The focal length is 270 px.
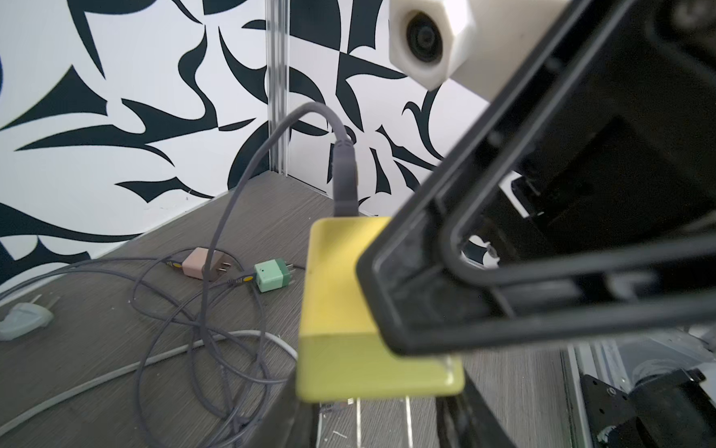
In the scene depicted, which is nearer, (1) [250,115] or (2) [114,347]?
(2) [114,347]

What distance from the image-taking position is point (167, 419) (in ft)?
0.98

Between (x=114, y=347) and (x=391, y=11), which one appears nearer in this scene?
(x=391, y=11)

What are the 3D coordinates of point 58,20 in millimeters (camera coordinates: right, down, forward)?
(-363, -232, 345)

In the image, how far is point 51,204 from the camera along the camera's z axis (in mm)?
405

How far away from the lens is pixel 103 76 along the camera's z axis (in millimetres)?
402

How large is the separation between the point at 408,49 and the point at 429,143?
1.572 feet

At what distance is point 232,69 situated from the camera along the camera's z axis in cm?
57.1

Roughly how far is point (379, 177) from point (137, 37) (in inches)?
18.76

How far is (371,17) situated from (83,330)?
24.83 inches

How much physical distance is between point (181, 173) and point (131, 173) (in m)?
0.09

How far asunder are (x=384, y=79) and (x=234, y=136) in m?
0.36

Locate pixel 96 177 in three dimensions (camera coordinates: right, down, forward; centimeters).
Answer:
(-40.3, -6.9, 44.0)

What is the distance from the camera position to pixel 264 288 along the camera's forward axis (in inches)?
17.16

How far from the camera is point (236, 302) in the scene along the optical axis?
41.8 centimetres

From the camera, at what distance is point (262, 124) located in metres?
0.70

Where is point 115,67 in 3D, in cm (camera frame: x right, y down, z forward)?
(-35.2, -21.3, 40.9)

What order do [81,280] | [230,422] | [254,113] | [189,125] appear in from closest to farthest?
[230,422], [81,280], [189,125], [254,113]

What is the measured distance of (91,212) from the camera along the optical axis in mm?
451

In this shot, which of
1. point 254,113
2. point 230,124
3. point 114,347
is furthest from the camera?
point 254,113

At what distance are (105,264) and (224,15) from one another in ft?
1.48

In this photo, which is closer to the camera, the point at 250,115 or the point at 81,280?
the point at 81,280

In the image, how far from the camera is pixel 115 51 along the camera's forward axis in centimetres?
40.2
